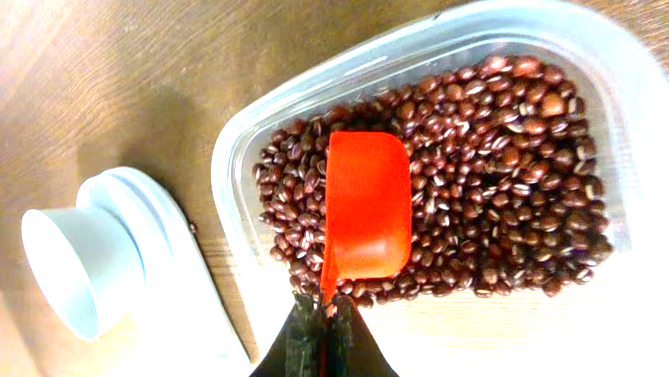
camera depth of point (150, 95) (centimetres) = 29.3
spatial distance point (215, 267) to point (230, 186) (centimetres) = 17.8
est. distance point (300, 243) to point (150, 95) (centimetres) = 22.2
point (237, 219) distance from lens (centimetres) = 16.4
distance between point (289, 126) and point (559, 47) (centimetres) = 10.1
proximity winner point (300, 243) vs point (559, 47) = point (559, 47)
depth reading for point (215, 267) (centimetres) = 31.2
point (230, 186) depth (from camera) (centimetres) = 16.1
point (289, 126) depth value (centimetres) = 15.0
